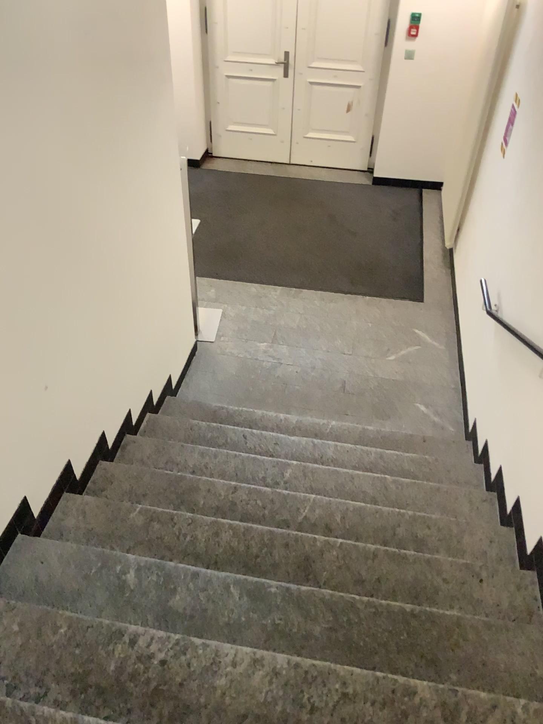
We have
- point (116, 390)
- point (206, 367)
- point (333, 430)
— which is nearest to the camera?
point (116, 390)

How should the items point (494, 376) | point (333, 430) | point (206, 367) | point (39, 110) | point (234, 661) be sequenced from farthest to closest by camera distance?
point (206, 367) → point (333, 430) → point (494, 376) → point (39, 110) → point (234, 661)

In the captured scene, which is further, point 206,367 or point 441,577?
point 206,367

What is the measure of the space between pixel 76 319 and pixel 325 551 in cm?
136

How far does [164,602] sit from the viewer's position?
6.57 feet

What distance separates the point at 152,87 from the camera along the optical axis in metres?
2.90

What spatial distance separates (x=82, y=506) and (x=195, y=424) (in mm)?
1061

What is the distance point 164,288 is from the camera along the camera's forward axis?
3.51 meters

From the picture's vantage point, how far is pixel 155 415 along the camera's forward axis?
11.5ft

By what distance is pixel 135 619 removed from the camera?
193 centimetres

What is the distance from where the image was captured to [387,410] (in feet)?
12.9

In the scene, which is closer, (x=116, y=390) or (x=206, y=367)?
(x=116, y=390)

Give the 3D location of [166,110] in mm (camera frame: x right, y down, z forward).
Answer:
(-525, -1239, 3047)

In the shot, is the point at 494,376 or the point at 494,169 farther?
the point at 494,169

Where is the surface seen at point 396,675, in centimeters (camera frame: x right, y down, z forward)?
(36, 93, 173)

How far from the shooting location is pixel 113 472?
2.81m

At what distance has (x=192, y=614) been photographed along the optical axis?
1.97m

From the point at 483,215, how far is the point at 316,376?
4.99 feet

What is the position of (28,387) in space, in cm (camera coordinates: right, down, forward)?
(-86, 12, 213)

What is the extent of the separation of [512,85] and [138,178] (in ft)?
8.05

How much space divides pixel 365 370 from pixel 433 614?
2.39 meters

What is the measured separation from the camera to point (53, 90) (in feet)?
6.64

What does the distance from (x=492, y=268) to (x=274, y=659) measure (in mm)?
2590
